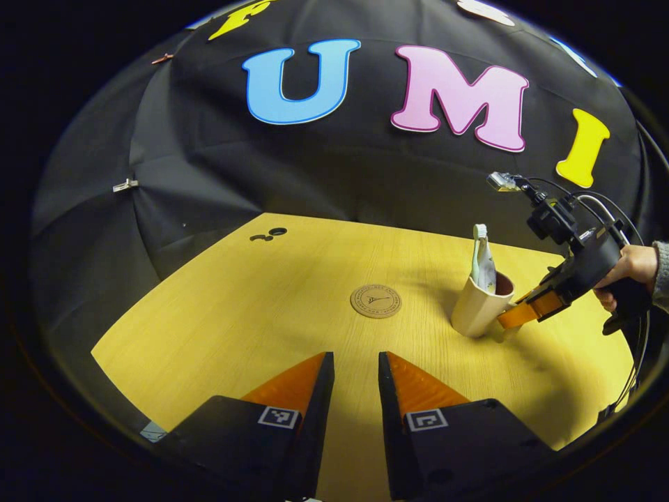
Input: What's the depth to the point at x=517, y=394 in cm?
Output: 15.4
Input: the depth at the point at x=500, y=113 in cm?
Output: 32.3
Input: Camera distance of the point at x=385, y=98 in cm?
Output: 40.6
Input: Find the depth of the point at x=312, y=155. In cm, please.
Output: 56.6
Input: What's the range from the camera to the point at x=178, y=244 in cm?
Output: 66.6
Input: Would you say the point at x=474, y=261 is behind the point at x=442, y=298, depth-wise, from the camera's view? True or false?
Output: false
Input: How far is the point at x=517, y=394 from the point at x=500, y=113 in cm?
Output: 64.4
Input: how far is the point at x=474, y=261 from the point at x=385, y=98 in real life
In cm, please.
Output: 46.1
